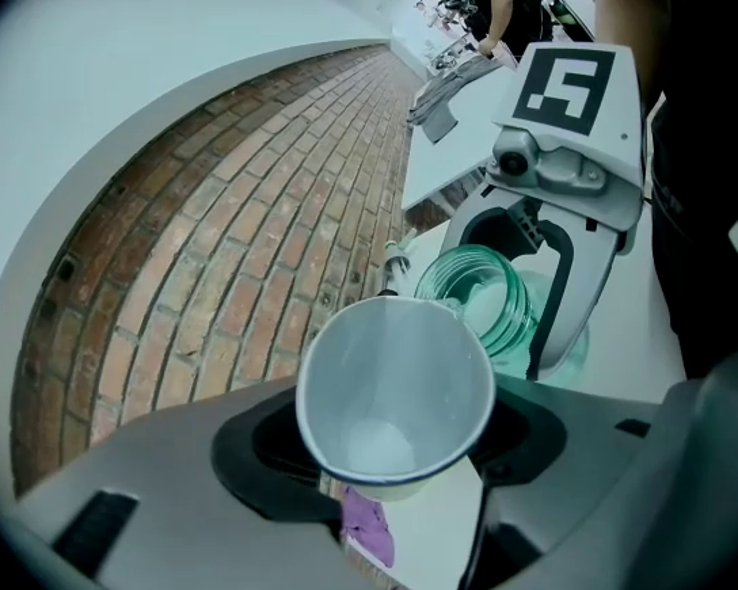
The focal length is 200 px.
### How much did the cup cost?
Can't tell from the photo.

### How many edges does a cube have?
A cube has 12 edges.

### Depth reading at the white cup at pixel column 395, row 388 in centimeters? No need to be exact. Use a full sentence.
The white cup at pixel column 395, row 388 sits 11cm from the camera.

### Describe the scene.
A gripper holds a cup in the foreground, while a second gripper with a square black-and-white marker is at a tinted glass jar. Brickwork fills much of the left side, with pale tables to the right. People in dark clothes are partly visible at the top and right.

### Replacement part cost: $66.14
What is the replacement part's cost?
The replacement part costs $66.14.

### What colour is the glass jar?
The glass jar is green.

